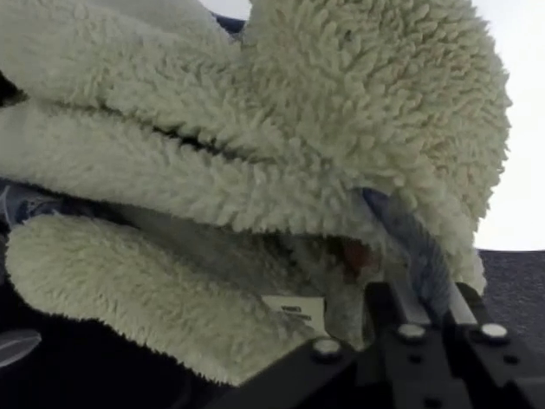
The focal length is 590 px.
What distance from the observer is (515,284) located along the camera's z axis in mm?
1792

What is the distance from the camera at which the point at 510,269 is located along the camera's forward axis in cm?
176.6

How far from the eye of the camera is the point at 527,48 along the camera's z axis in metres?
0.688

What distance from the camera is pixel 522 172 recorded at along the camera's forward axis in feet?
2.478

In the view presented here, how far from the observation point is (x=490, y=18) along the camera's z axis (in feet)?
2.190

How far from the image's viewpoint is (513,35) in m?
0.680

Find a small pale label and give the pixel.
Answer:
(294,307)

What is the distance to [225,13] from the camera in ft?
2.022
